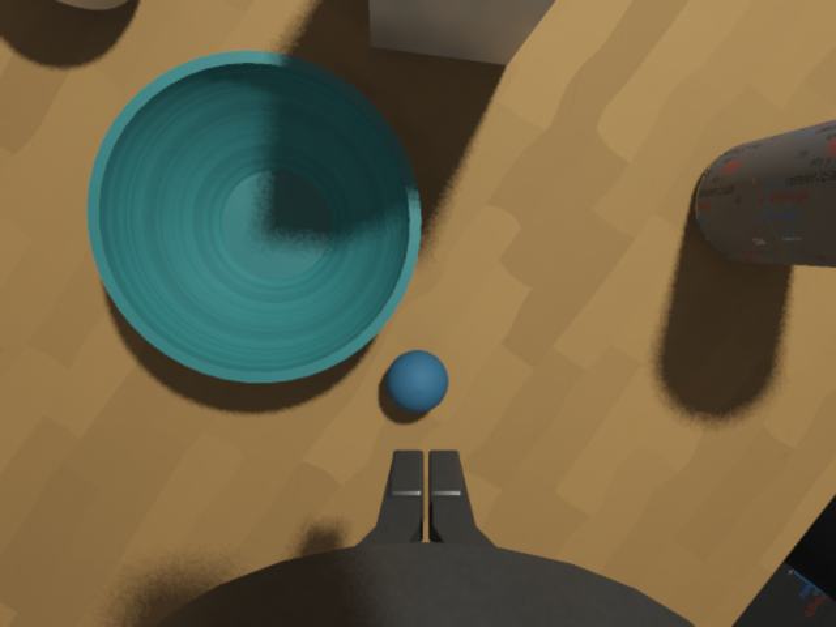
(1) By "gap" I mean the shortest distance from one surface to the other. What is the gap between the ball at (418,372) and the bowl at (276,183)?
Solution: approx. 2.7 centimetres
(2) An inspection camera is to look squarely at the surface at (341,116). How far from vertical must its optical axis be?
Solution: approx. 57°
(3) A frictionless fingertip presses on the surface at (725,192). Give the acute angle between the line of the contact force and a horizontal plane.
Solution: approx. 0°
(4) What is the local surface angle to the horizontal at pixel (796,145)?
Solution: approx. 90°
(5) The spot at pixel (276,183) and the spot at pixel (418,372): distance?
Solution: approx. 10.0 centimetres
